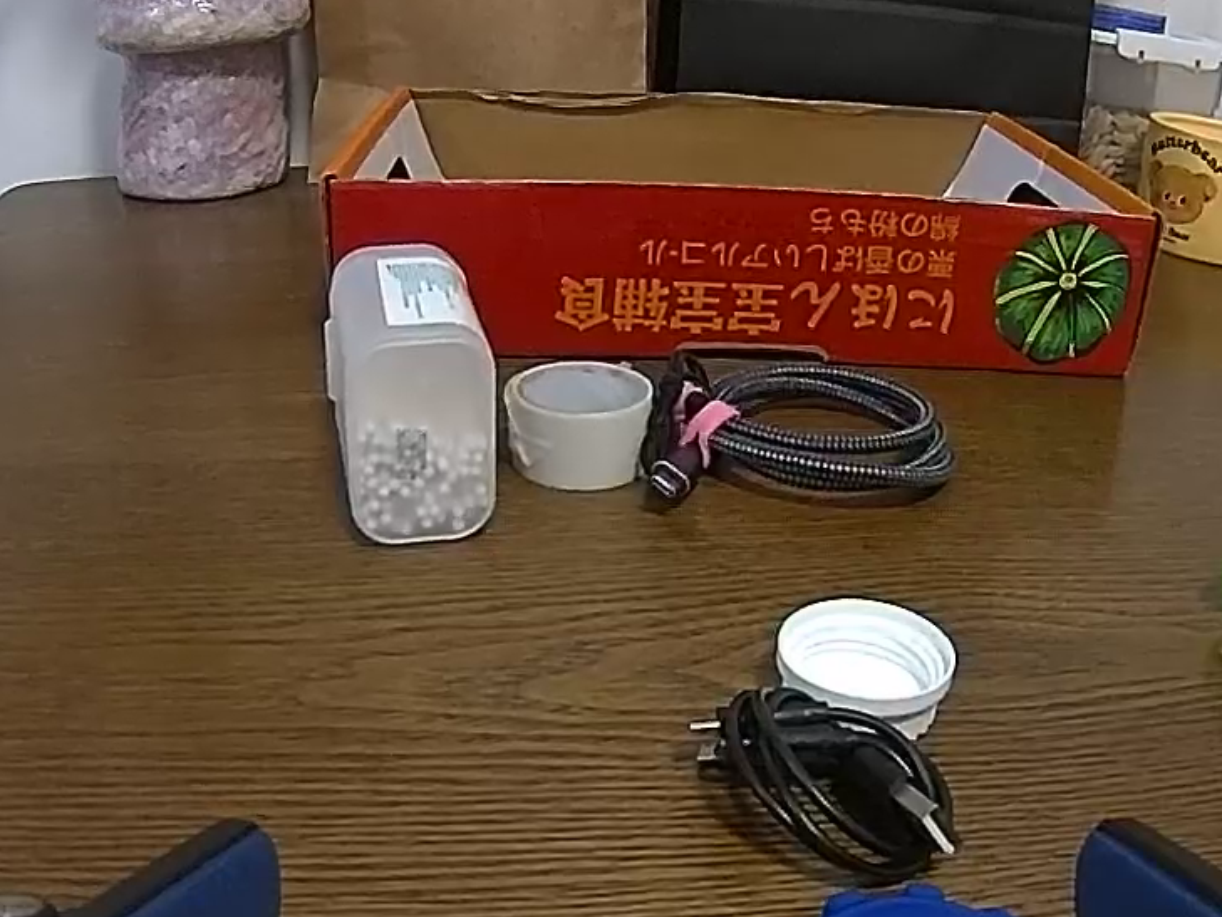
Input: If a tape measure were stretched from the white lid to the tape roll, which way would it unroll in the image, right or left?
Output: Left.
Input: Poking the white lid so it moves toward the image's vertical centre line: right or left side?
Output: Right.
Input: If this photo were rotated 180 degrees, which would then sit nearer the top edge, the tape roll or the white lid?
Output: The white lid.
